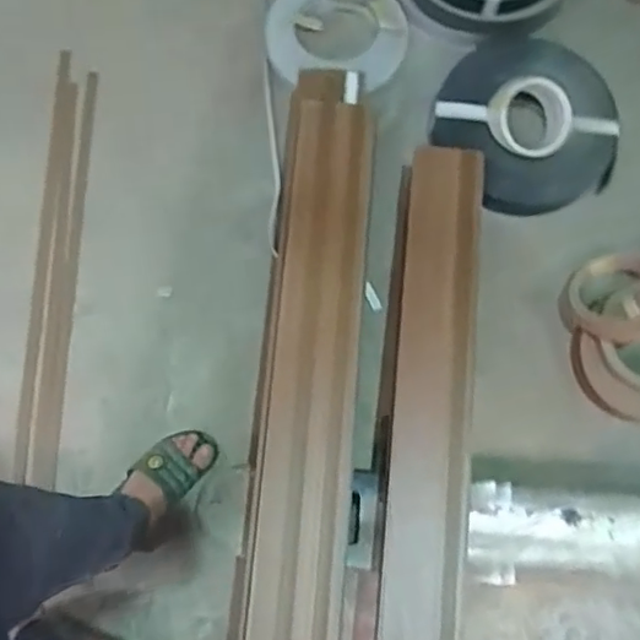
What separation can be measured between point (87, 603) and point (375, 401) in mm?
605

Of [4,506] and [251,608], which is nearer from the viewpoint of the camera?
[4,506]

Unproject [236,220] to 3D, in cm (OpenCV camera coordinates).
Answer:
(-17.1, -20.3, 143.6)

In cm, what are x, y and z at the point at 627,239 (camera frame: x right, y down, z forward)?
(58.4, -15.3, 133.4)

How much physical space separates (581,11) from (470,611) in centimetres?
122.3

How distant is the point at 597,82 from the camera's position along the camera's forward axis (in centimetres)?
135.8

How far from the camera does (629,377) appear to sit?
1.26 m

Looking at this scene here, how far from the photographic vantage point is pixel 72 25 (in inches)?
64.71

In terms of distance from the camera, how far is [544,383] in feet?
4.22

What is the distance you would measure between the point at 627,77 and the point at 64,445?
1344 millimetres

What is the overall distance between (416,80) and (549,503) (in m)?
0.85

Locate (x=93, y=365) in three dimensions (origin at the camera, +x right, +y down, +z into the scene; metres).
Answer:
(-0.428, 0.087, 1.337)

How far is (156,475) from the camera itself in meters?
1.21

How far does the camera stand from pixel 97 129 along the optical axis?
1496mm

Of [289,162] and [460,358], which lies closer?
[460,358]

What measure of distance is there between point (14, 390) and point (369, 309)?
2.322 feet

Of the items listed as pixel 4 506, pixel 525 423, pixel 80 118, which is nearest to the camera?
pixel 4 506

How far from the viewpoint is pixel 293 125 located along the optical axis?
131.8 cm

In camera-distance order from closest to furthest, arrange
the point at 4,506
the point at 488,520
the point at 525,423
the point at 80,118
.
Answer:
the point at 4,506 → the point at 488,520 → the point at 525,423 → the point at 80,118

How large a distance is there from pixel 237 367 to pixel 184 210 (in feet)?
1.17

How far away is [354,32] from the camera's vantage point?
1.44m

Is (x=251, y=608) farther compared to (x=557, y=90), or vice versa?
(x=557, y=90)

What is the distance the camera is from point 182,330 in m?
1.37
